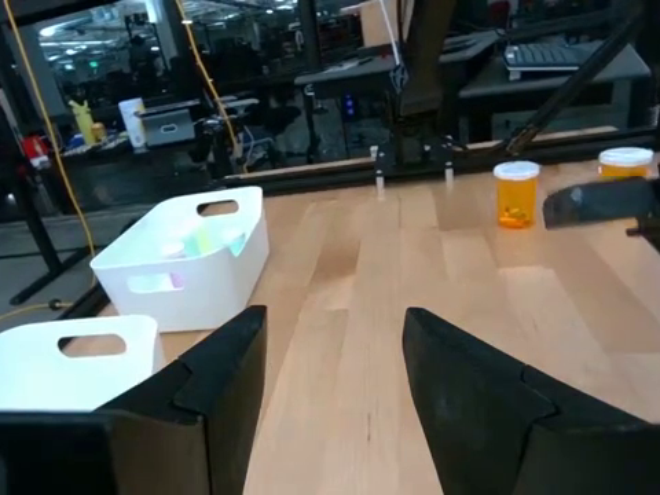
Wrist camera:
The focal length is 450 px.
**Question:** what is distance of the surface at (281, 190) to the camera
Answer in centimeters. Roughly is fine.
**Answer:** 79 cm.

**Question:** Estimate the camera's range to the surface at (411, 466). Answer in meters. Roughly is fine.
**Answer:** 0.27 m.

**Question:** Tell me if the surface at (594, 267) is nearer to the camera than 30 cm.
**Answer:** No.

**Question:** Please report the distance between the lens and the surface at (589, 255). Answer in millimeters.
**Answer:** 456 mm.

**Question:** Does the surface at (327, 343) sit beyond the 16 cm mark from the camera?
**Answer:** Yes.

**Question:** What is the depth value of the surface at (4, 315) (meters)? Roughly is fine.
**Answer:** 2.26 m.

